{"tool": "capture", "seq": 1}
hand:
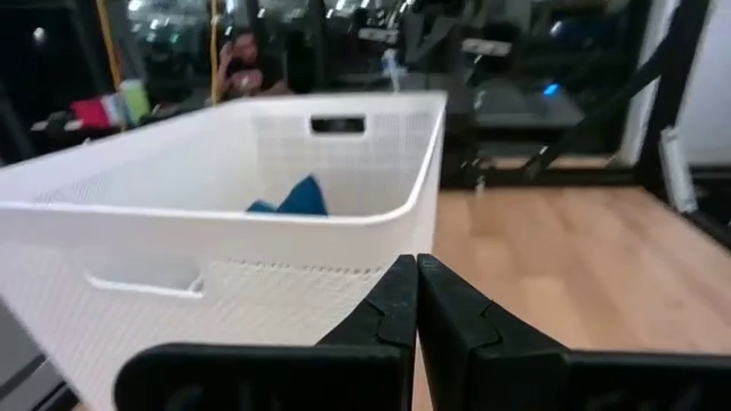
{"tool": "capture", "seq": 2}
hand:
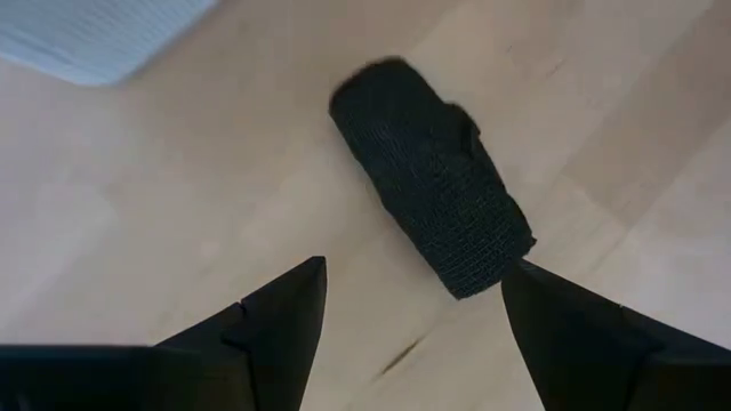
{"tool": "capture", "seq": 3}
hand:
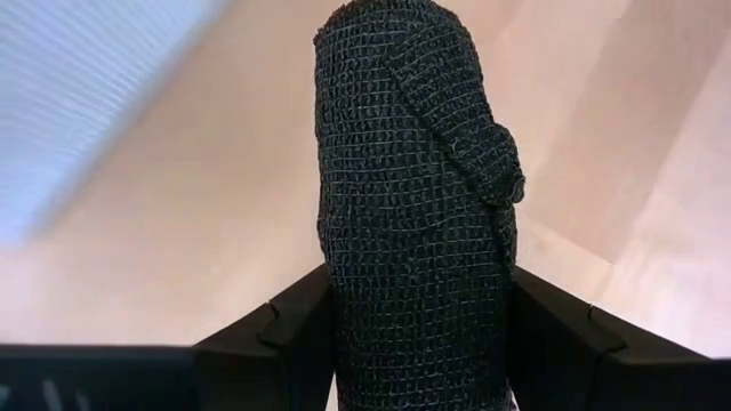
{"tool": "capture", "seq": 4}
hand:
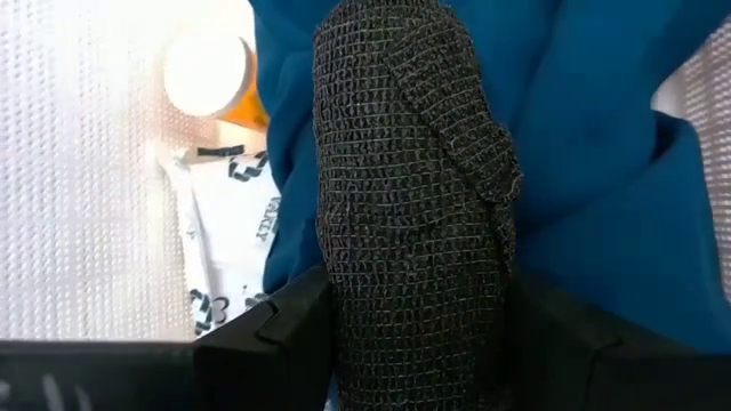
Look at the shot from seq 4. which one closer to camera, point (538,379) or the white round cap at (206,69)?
point (538,379)
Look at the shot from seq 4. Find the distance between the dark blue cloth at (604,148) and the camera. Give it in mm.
119 millimetres.
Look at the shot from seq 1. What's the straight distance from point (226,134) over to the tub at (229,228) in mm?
About 367 millimetres, straight-line.
